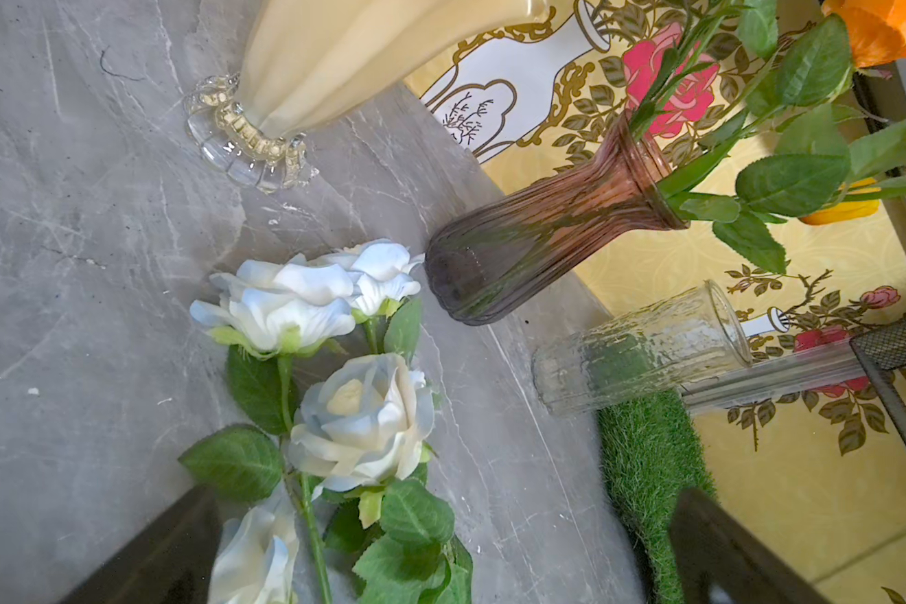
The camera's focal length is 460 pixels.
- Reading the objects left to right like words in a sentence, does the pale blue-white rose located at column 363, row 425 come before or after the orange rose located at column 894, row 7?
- Before
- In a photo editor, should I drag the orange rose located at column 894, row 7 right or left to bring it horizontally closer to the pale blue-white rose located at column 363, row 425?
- Left
